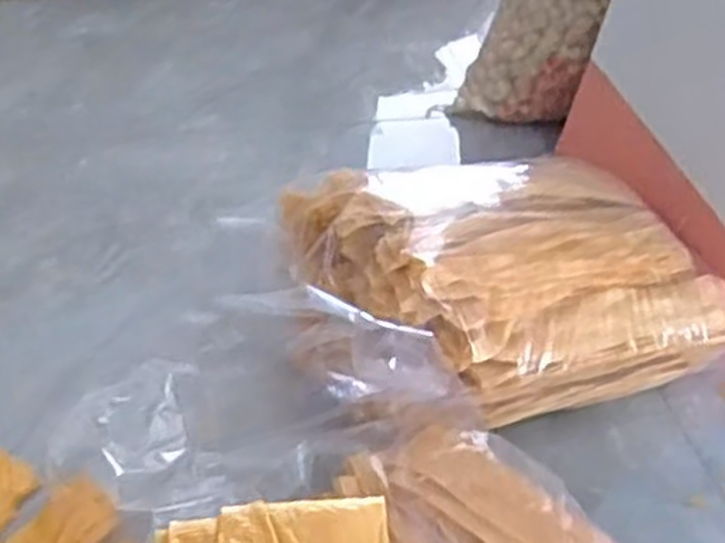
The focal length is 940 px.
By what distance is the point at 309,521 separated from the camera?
470 millimetres

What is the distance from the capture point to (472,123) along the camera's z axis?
1.458m

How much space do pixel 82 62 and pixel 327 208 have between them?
0.689 meters

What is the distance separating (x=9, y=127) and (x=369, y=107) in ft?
1.835

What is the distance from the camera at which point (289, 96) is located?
1.487 m

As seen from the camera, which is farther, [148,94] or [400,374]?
[148,94]

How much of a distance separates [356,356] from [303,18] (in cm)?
94.1

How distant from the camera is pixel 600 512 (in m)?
0.984

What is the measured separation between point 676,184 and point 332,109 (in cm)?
56.7

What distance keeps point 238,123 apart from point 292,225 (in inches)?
17.55

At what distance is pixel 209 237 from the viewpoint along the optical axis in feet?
3.793

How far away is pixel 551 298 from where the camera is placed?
0.912 meters

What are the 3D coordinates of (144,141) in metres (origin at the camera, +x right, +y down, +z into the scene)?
(-0.310, -0.183, 1.313)

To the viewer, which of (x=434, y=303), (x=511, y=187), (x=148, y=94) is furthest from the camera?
(x=148, y=94)

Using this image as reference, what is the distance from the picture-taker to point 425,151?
146.2cm

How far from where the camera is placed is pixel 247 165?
1293mm

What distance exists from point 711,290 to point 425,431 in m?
0.371

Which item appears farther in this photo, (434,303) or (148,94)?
(148,94)

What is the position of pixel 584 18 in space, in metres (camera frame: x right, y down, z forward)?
(0.291, -0.334, 1.287)

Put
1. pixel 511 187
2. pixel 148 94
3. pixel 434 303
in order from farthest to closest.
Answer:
pixel 148 94 → pixel 511 187 → pixel 434 303

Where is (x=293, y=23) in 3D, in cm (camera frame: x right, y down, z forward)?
(-12.3, -42.6, 162.9)

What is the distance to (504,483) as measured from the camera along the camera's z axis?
808 millimetres
